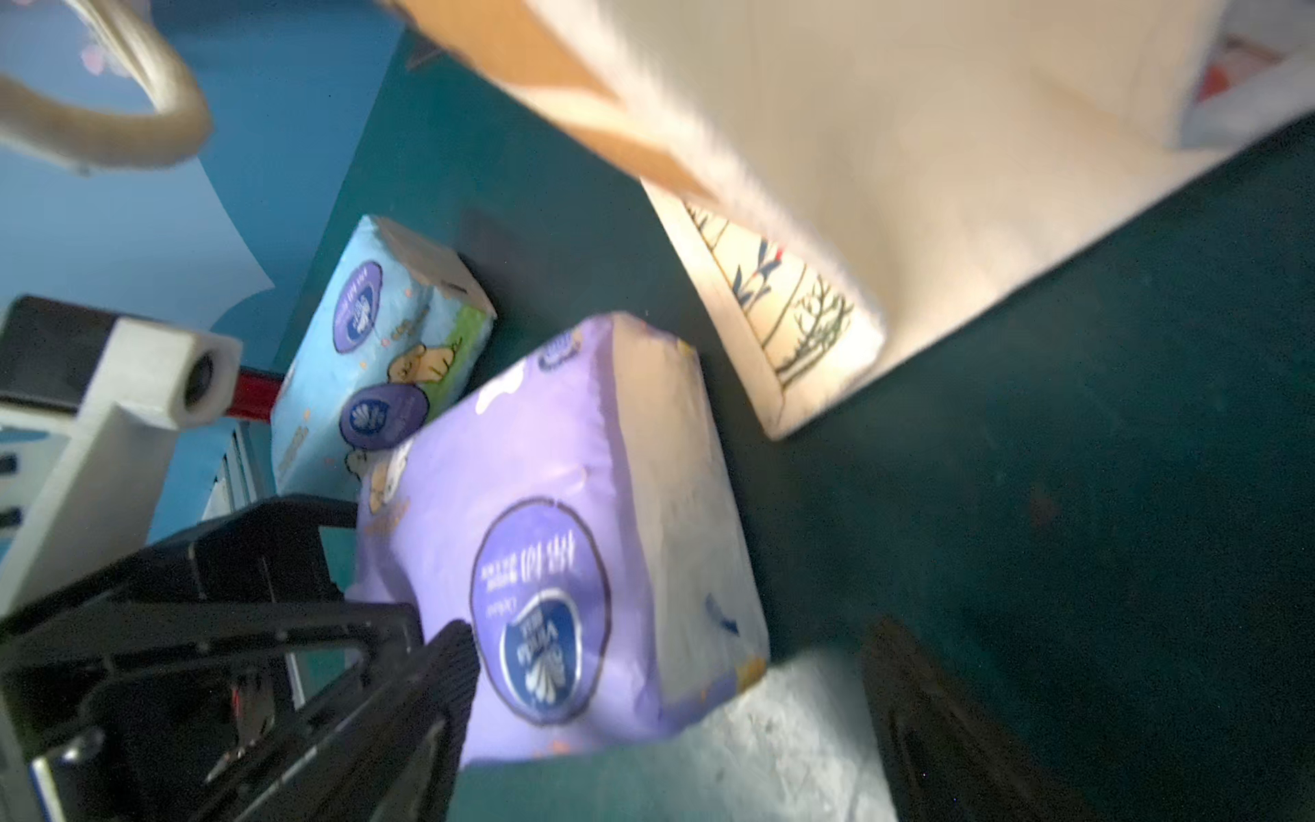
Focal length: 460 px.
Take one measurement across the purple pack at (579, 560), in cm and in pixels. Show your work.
Real size ≈ 10.8 cm
Edges: (470, 396), (688, 723)
Apparent size = √((688 − 470)² + (723 − 396)²) = 393 px
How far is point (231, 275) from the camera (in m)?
0.527
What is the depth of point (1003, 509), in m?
0.107
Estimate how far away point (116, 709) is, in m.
0.108
